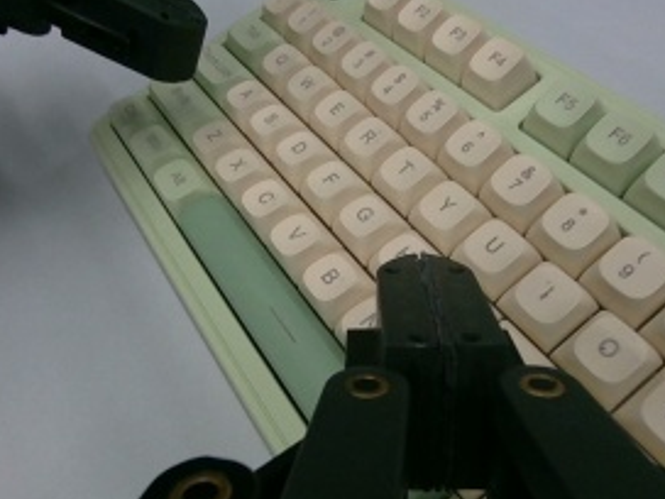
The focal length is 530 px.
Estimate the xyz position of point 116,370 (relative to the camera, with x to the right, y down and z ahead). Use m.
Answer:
(-0.072, 0.041, 0.184)

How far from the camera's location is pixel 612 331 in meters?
0.12

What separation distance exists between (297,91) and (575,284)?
4.61 inches

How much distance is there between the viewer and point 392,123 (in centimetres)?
17.4

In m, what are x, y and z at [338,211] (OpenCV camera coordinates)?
(0.002, -0.011, 0.160)

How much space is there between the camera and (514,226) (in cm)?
14.2

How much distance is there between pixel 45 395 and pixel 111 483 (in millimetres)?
44

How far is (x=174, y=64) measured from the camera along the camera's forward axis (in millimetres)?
170

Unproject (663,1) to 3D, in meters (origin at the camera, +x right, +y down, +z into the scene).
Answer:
(0.140, -0.105, 0.215)

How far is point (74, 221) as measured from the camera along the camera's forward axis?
0.23m

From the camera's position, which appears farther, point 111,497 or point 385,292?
point 111,497

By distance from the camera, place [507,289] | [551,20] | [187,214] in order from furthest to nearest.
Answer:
[551,20]
[187,214]
[507,289]

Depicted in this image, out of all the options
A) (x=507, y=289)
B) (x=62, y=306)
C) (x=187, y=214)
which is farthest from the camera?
(x=62, y=306)

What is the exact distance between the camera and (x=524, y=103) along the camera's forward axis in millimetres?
164

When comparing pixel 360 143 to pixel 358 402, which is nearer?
pixel 358 402

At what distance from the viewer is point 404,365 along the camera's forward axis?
0.07m

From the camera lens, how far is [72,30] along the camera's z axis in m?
0.17

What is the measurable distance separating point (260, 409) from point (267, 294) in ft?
0.10

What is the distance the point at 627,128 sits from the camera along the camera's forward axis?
0.452ft

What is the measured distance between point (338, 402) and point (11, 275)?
202mm

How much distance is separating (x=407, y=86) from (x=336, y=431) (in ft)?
0.45

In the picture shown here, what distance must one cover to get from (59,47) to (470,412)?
0.32 m

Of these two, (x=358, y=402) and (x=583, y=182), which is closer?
(x=358, y=402)
